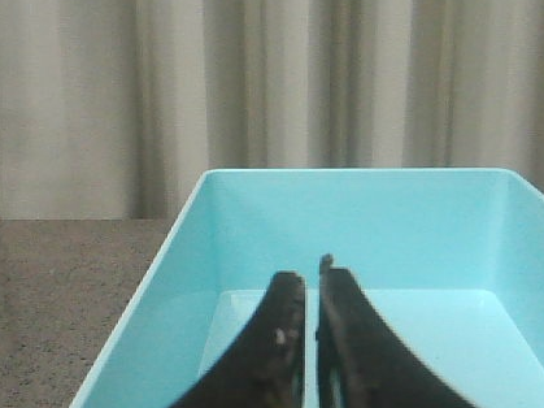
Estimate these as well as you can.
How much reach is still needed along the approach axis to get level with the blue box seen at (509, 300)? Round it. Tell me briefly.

Close to 12 in.

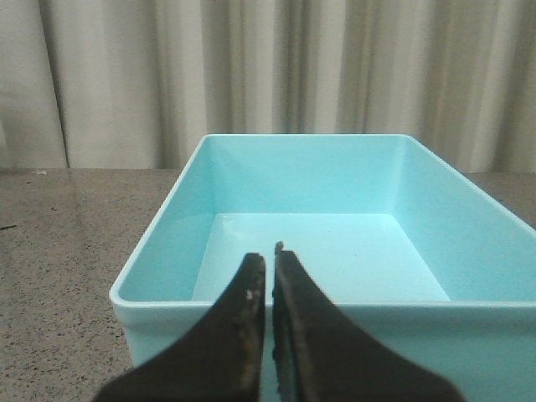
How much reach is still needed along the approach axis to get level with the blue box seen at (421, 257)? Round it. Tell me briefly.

Close to 10 in.

